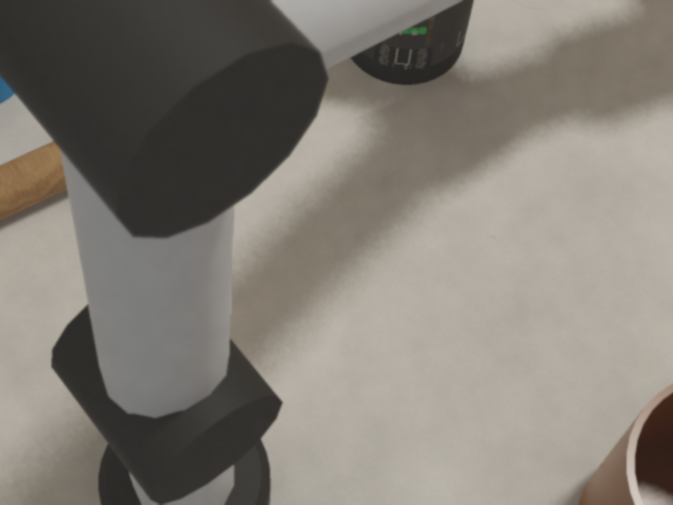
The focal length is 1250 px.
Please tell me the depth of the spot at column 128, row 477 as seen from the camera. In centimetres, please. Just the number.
53.4
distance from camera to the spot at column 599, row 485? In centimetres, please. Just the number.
53.3
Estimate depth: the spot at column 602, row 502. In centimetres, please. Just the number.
52.4
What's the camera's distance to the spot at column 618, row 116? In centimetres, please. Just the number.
67.4
